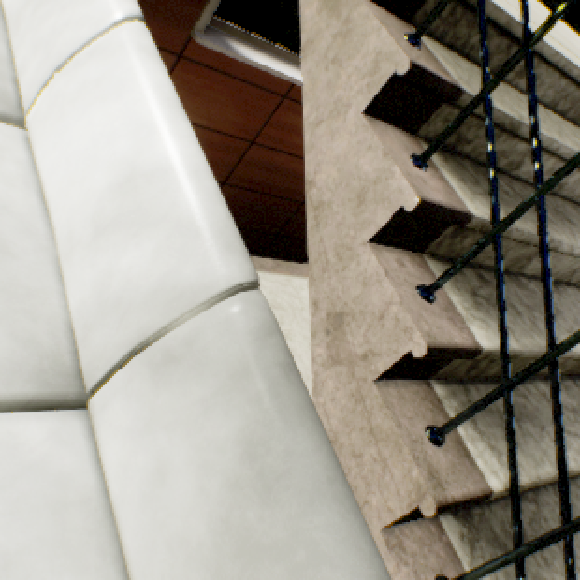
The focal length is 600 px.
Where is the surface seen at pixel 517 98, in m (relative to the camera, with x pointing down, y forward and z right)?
(-0.65, 2.04, 0.77)

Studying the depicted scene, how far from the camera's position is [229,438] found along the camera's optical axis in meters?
1.16

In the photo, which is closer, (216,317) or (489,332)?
(216,317)

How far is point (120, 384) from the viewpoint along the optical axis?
4.43 feet

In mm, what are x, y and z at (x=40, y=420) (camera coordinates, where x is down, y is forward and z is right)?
(297, 1362, -572)

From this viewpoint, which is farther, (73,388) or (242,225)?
(242,225)

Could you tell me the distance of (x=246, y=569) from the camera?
106 centimetres

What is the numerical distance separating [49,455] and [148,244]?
527mm

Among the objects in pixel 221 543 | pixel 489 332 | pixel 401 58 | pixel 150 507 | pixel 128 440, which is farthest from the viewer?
pixel 489 332

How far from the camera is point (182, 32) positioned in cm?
412

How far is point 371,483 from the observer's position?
1.42 metres

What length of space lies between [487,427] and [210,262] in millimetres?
863

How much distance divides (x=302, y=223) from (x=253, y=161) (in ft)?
3.98

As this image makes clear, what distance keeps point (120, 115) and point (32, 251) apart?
45cm

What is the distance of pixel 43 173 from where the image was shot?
1797mm

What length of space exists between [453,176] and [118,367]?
3.33 feet

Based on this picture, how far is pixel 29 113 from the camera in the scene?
1.98m

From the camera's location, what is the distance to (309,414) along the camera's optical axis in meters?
1.15

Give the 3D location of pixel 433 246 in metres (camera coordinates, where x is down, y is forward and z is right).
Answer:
(-0.12, 1.63, 0.39)

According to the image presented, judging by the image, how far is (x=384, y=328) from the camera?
4.67 ft

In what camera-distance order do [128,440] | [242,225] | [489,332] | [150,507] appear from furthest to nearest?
[242,225], [489,332], [128,440], [150,507]

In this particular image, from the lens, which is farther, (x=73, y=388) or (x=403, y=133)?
(x=403, y=133)

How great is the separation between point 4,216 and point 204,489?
99 cm
